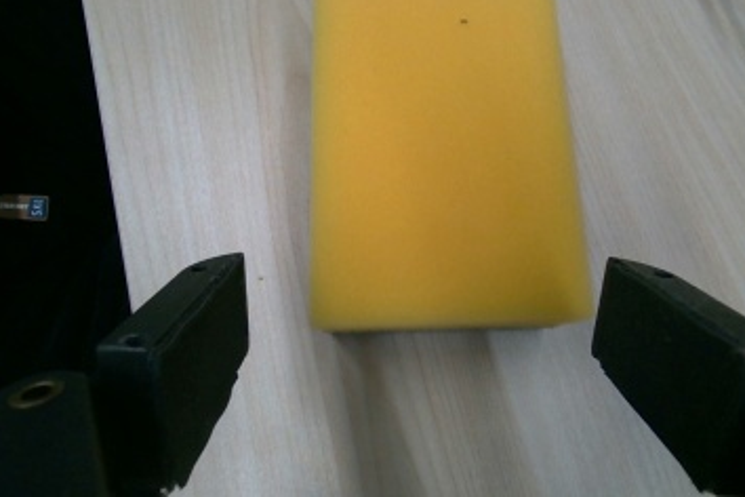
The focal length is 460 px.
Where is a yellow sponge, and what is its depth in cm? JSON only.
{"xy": [449, 236], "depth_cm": 11.4}
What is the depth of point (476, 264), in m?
0.112
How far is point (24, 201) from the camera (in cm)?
25.0
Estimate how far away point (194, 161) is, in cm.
15.5
